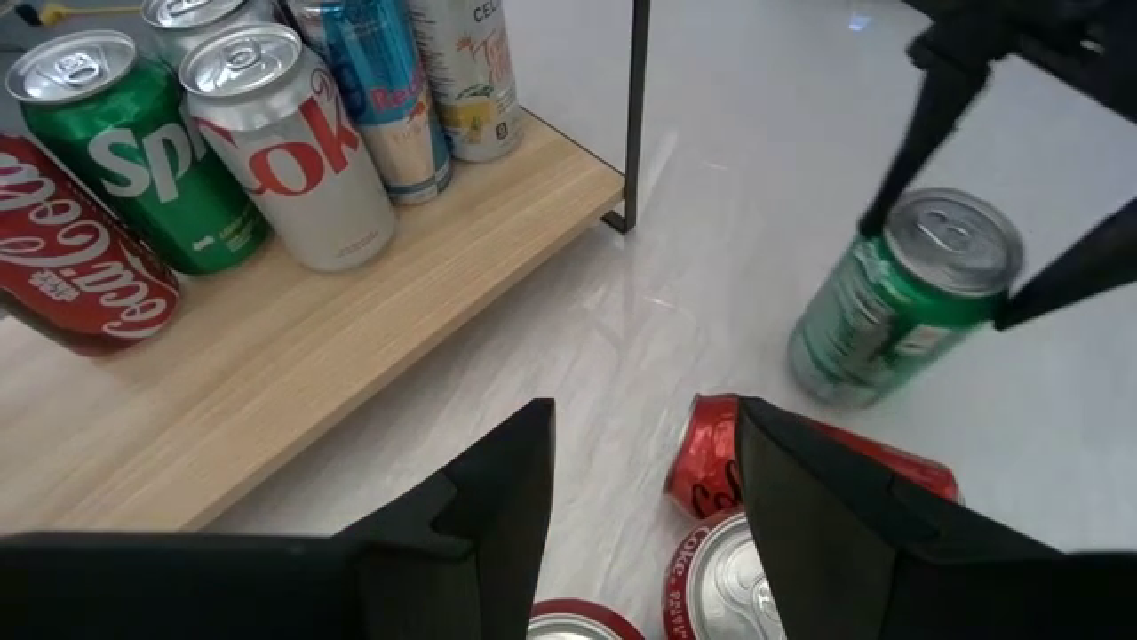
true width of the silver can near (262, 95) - 61 millimetres
